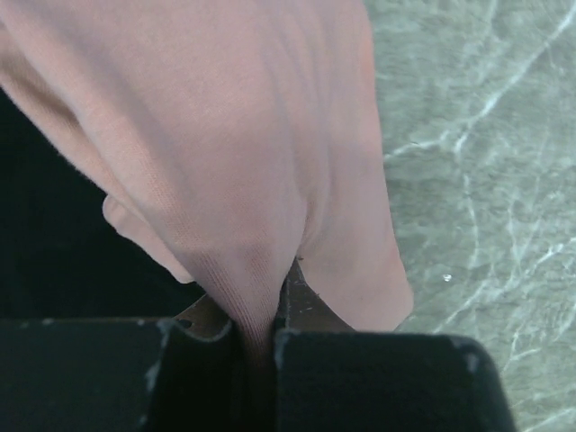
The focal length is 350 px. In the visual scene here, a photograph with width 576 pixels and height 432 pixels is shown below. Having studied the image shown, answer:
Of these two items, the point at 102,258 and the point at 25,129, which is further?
the point at 102,258

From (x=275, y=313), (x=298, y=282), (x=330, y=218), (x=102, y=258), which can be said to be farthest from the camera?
(x=102, y=258)

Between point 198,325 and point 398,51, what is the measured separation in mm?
301

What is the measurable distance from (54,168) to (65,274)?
6.2 cm

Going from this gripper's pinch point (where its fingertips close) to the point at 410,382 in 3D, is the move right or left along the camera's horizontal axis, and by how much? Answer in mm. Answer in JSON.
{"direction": "right", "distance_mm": 17}

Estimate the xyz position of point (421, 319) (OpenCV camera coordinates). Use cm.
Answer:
(12.4, 9.3, 32.1)

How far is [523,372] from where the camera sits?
0.33m

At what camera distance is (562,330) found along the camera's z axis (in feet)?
1.06

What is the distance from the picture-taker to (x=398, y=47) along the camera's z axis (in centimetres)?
29.9

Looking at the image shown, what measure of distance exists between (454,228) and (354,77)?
0.19m

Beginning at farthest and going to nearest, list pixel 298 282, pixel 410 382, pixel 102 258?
pixel 102 258, pixel 298 282, pixel 410 382

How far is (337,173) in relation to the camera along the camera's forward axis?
0.19m

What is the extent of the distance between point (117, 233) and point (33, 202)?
0.05 meters

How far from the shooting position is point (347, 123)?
0.19m

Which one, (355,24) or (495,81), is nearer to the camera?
(355,24)

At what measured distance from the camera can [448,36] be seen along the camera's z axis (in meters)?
0.30

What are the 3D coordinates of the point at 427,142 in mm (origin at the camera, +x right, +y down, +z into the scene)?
(122, -66, 306)

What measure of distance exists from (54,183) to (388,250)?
202 mm

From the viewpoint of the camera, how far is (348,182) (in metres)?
0.19

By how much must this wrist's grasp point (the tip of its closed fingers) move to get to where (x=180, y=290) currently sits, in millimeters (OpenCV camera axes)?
(-67, 31, 91)

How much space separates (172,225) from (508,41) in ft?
1.11

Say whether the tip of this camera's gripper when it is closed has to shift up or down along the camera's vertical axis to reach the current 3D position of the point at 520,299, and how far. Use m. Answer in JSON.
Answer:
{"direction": "down", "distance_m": 0.056}

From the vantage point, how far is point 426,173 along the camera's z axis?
1.012 feet

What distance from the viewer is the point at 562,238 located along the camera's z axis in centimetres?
31.4

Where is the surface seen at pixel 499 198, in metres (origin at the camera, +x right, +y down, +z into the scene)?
(0.189, -0.018, 0.311)

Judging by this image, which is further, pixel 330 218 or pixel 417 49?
pixel 417 49

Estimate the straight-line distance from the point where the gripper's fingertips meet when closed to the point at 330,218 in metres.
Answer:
0.05
